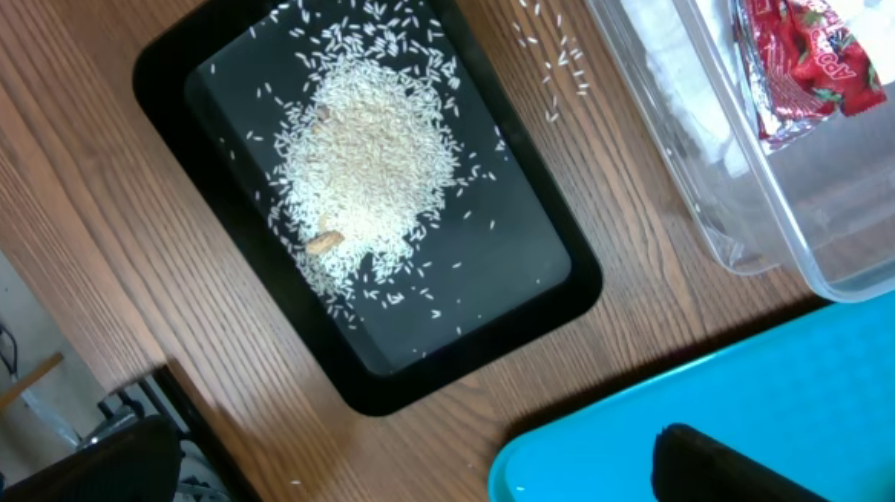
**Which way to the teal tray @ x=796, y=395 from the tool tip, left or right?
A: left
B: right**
B

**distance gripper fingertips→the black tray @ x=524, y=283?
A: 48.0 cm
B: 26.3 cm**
B

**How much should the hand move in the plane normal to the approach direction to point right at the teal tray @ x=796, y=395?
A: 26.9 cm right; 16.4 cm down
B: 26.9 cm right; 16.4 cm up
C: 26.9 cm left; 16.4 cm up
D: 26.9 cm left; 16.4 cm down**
A

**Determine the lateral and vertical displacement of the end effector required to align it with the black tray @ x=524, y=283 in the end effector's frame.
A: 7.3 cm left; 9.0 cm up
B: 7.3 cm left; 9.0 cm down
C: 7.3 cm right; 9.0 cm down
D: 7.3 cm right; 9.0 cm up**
C

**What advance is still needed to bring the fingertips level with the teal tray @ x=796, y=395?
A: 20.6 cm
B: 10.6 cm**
A

